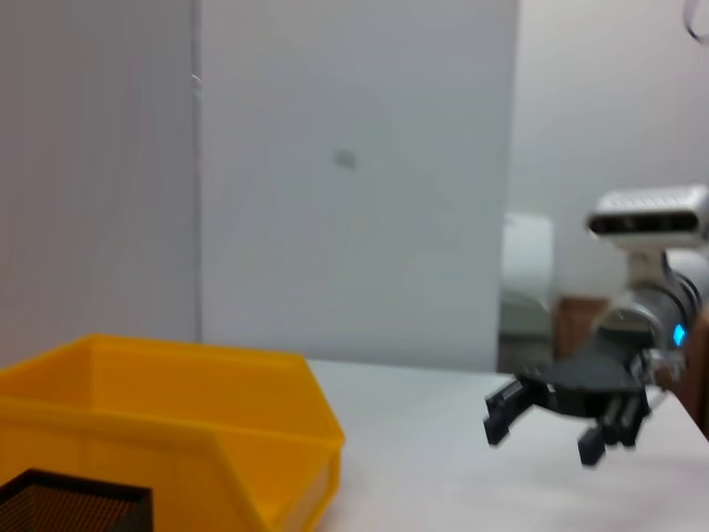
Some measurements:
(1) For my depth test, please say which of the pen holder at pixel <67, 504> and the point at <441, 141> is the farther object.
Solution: the point at <441, 141>
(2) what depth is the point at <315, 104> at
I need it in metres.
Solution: 0.857 m
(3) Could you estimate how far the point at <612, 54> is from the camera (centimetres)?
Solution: 227.6 cm
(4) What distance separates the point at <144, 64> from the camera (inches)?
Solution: 29.5 in
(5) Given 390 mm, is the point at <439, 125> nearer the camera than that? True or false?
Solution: false
